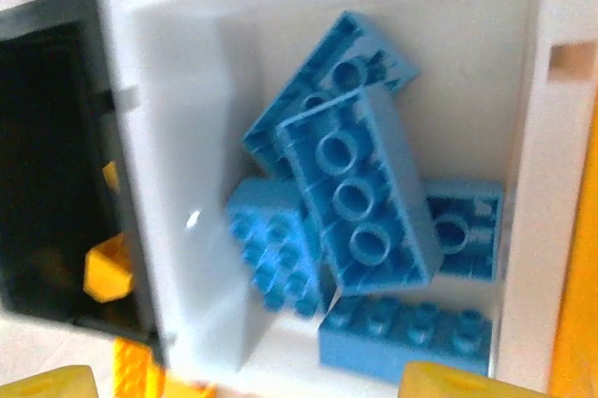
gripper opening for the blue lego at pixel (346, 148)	3.6 centimetres
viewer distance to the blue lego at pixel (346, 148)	14.1 centimetres
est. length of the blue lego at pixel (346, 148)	6.4 centimetres
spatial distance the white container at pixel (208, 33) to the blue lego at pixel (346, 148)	6.4 centimetres
